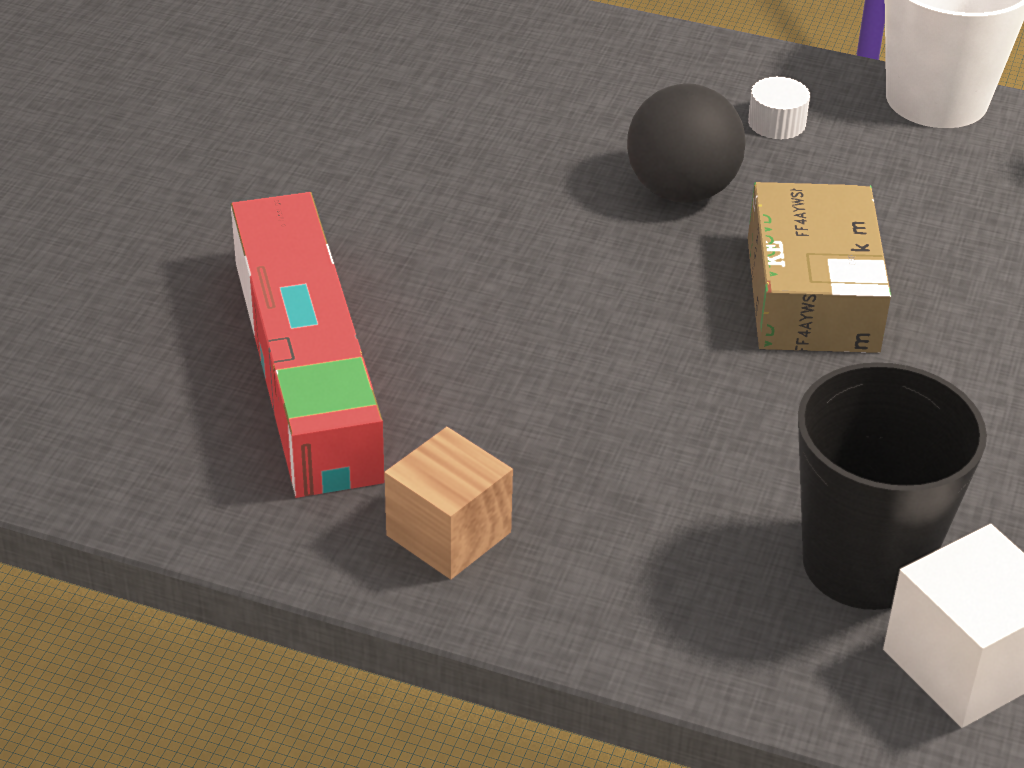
Question: For the log: distance between the cup @ column 884, row 446 and the ball @ column 686, row 143?
[a] 25 cm
[b] 107 cm
[c] 12 cm
[d] 51 cm
Answer: [a] 25 cm

Question: What gripper opening do I need for the cup @ column 884, row 446?
[a] 7 cm
[b] 4 cm
Answer: [a] 7 cm

Question: Find the distance between the cup @ column 884, row 446 and the camera.
[a] 96 cm
[b] 55 cm
Answer: [a] 96 cm

Question: How much jaw opening does the cube @ column 448, row 502 require?
[a] 6 cm
[b] 3 cm
[c] 1 cm
[d] 14 cm
Answer: [a] 6 cm

